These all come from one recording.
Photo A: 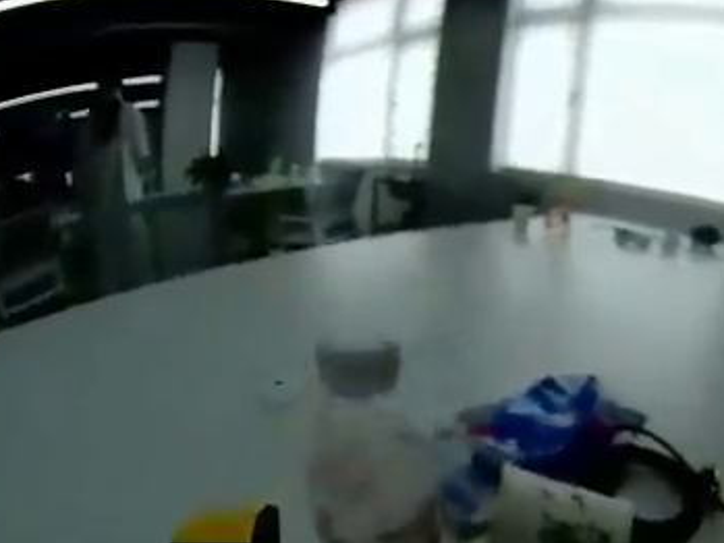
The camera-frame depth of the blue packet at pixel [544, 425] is three hundred three millimetres.
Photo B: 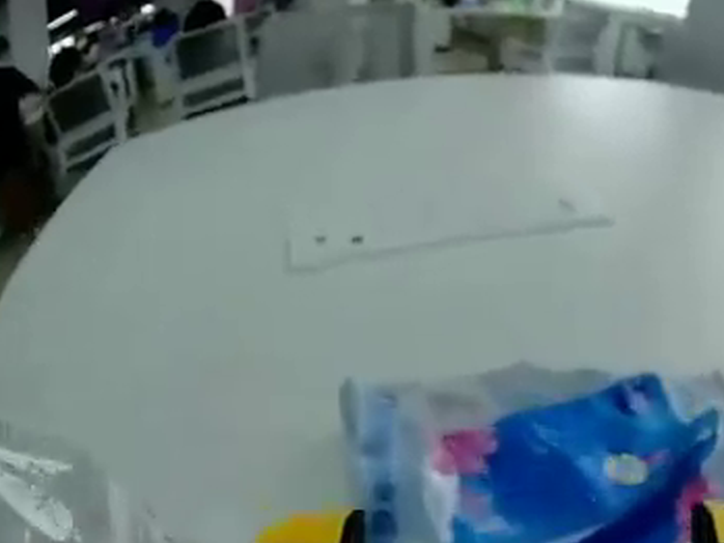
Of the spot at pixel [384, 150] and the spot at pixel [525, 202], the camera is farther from the spot at pixel [384, 150].
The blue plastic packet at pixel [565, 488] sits one hundred forty-five millimetres from the camera.
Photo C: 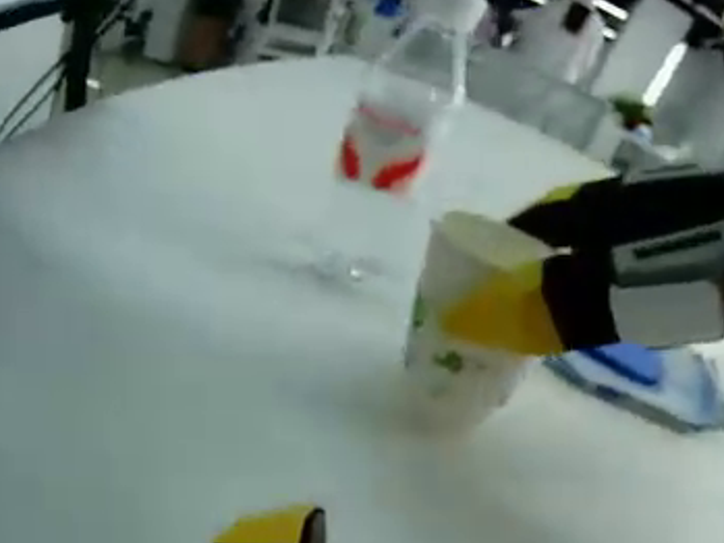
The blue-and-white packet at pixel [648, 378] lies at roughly two hundred forty-seven millimetres from the camera.
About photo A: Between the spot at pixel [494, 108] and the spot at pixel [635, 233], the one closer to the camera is the spot at pixel [635, 233].
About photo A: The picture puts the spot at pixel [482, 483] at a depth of two hundred eighty-seven millimetres.
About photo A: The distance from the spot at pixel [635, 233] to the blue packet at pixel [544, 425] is one thousand three hundred twenty-eight millimetres.
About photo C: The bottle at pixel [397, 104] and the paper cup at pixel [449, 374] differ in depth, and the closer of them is the paper cup.
